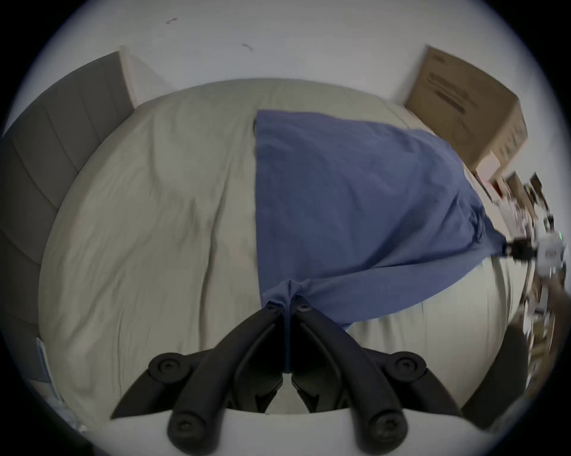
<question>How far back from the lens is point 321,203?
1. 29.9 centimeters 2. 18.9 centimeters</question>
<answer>2</answer>
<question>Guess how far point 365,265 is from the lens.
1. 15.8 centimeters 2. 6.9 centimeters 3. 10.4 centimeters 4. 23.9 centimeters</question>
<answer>1</answer>
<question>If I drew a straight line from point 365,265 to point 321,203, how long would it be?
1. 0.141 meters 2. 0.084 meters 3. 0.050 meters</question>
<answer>2</answer>
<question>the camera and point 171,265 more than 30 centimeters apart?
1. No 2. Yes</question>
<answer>1</answer>
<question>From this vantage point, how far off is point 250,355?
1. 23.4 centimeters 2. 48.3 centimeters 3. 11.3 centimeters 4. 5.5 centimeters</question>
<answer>4</answer>
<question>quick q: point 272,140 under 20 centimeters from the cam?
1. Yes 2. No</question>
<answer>2</answer>
